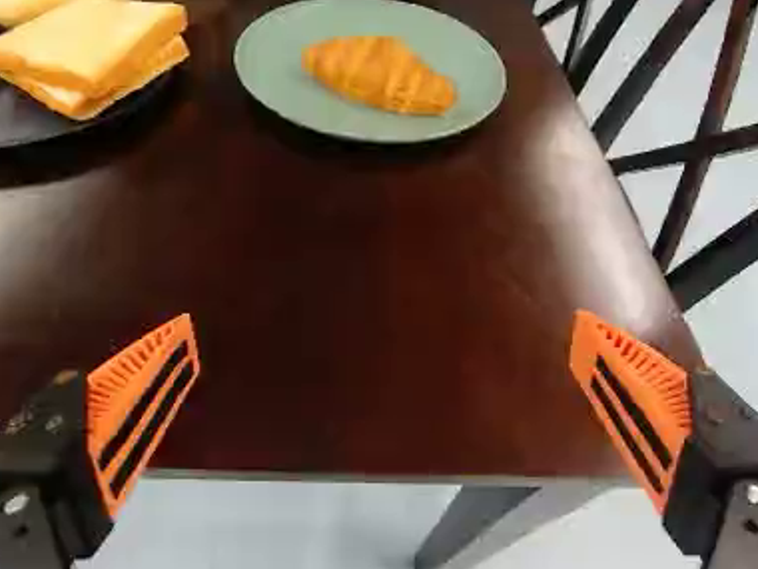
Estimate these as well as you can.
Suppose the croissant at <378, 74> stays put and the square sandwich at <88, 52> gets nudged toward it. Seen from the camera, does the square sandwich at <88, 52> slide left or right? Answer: right
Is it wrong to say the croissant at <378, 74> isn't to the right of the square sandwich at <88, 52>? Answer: yes
